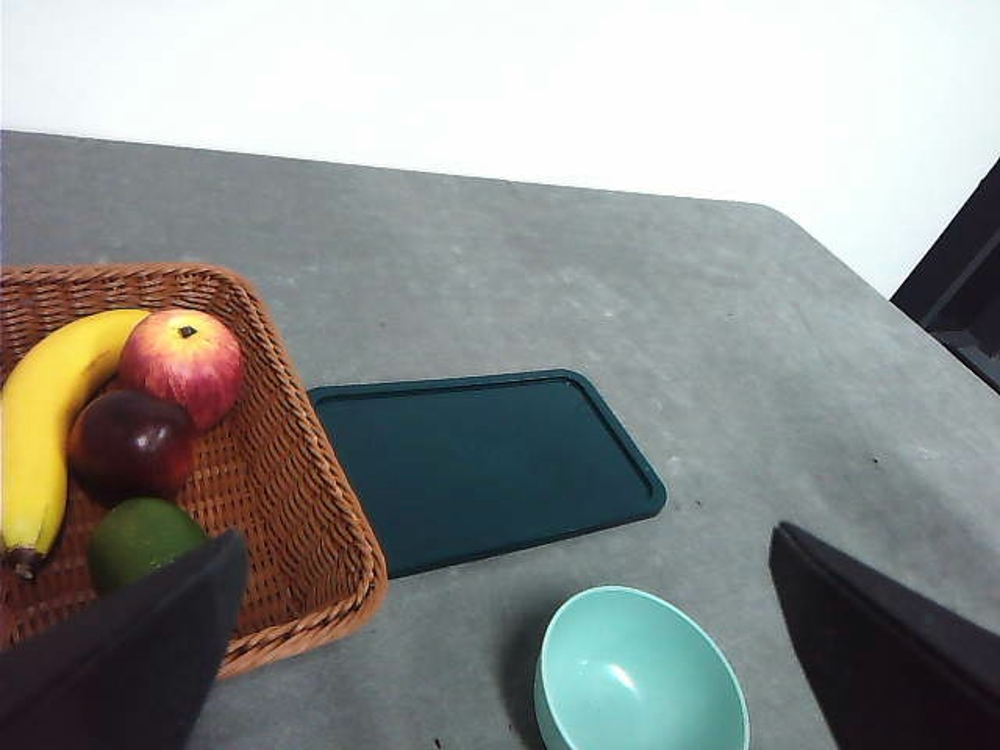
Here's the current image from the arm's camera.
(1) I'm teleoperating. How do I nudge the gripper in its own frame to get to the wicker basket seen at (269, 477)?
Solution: The gripper should go 148 mm left, 138 mm down and 278 mm forward.
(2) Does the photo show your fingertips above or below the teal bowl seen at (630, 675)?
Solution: The fingertips appear above the teal bowl seen at (630, 675) in the photo.
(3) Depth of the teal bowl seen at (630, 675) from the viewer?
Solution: Somewhere near 431 mm.
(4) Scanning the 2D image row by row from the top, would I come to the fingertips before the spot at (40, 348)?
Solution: No.
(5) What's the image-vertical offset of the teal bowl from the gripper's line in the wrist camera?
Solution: 250 mm down in the wrist view.
